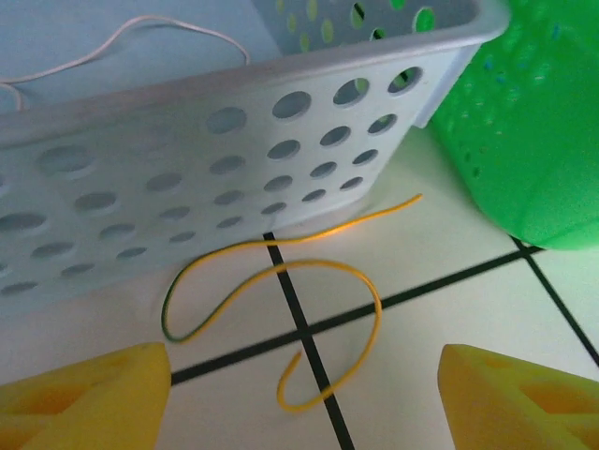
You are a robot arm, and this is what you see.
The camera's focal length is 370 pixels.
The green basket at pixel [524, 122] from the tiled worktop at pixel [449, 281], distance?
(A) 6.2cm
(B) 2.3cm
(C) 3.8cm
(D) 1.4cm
A
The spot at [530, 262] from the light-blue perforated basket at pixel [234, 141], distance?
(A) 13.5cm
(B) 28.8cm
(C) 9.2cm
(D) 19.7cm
A
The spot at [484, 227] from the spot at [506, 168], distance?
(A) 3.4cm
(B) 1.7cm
A
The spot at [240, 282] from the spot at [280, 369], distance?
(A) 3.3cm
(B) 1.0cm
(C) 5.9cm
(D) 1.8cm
A
